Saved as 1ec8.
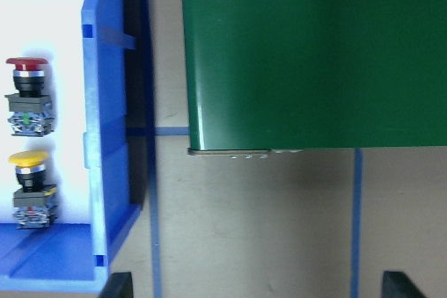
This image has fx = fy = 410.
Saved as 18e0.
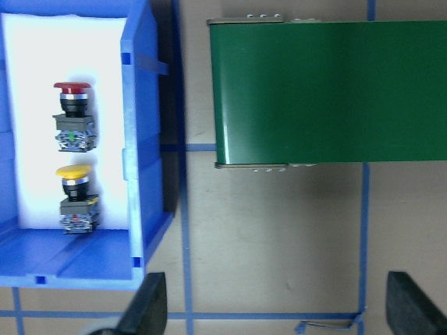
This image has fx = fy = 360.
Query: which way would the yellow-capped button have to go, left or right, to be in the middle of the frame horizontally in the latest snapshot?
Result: Right
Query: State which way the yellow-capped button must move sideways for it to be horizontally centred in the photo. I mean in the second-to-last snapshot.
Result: Right
